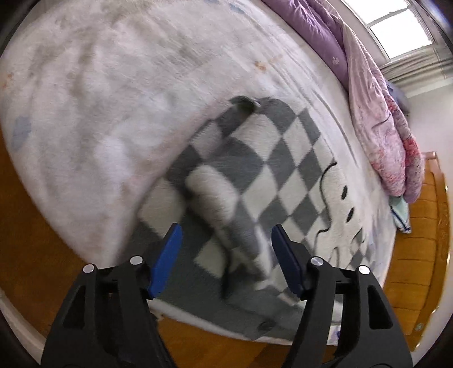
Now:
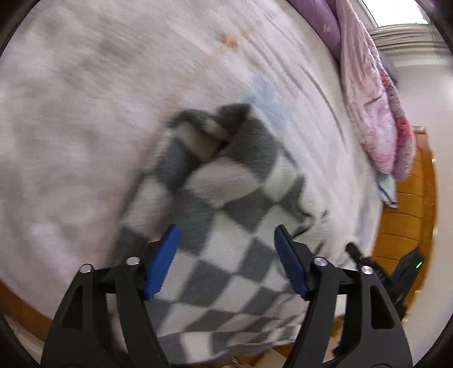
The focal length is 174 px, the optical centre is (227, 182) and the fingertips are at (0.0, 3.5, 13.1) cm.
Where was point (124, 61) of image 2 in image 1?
[196, 64]
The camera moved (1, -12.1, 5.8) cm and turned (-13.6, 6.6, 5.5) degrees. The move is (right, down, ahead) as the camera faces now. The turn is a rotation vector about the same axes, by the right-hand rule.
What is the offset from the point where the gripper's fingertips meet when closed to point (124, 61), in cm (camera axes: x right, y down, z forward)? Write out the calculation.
Same point in image 1: (196, 64)
Lens distortion: too large to triangulate
Depth by eye: about 12.7 cm
Right of the camera: about -11.0 cm
Down from the camera: about -12.9 cm
From the fingertips = (right, down, depth) - fingertips = (-11.0, -12.9, 12.7) - (0.0, 3.5, 13.1) = (-11.0, -16.4, -0.4) cm
Would closing now pinch that exact spot? no
